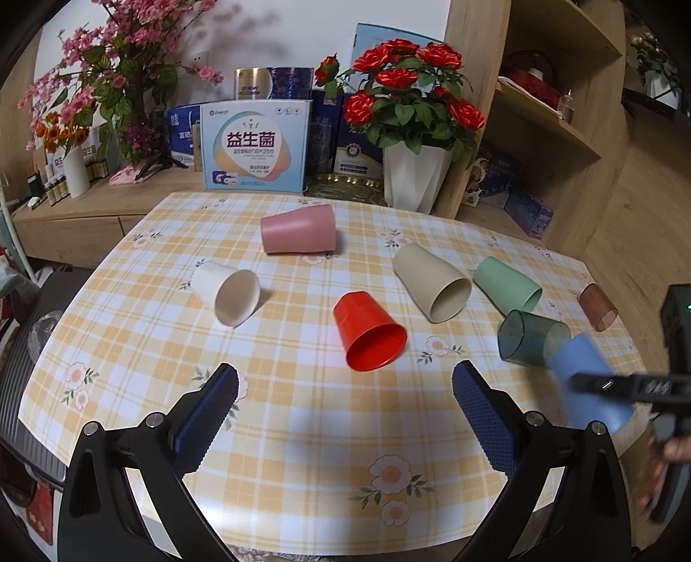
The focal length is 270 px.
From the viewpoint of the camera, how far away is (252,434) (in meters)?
0.202

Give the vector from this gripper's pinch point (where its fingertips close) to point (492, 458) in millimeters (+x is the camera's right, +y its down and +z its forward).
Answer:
(51, 23, -64)

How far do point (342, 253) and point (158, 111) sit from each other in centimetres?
85.3

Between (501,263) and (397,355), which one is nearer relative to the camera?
(397,355)

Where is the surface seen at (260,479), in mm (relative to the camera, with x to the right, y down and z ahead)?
(-70, 161, 172)

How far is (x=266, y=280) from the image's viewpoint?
350mm

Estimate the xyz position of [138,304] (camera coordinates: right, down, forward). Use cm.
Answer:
(-27.5, 2.3, 27.9)

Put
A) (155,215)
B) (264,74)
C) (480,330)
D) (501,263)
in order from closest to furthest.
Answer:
(480,330), (501,263), (155,215), (264,74)

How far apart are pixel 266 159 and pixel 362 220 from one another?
0.294 meters

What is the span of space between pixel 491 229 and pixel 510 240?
8.9 cm

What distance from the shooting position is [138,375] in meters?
0.212

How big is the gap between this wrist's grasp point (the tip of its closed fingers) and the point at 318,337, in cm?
16.7

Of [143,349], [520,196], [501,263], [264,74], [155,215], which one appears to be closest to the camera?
[143,349]

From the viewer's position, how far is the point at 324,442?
0.681ft

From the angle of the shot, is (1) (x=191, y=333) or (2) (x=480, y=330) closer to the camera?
(1) (x=191, y=333)

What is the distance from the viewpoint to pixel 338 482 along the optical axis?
181mm

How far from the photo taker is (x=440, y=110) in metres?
0.391

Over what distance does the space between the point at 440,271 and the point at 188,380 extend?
31.0 centimetres

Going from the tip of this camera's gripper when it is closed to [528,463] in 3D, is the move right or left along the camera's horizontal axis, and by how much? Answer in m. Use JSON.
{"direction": "right", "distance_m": 0.050}

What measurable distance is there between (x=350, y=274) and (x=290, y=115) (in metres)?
0.410

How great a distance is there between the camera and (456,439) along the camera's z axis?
0.218 m

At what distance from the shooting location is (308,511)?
0.516 feet

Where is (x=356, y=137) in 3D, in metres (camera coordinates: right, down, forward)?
(0.036, -0.445, 0.701)

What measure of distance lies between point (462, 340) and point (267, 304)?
0.254m

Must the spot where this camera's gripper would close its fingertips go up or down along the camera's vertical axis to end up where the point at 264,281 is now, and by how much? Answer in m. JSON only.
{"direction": "up", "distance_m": 0.043}

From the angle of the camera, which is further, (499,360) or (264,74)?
(264,74)

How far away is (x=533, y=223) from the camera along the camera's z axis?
0.678 meters
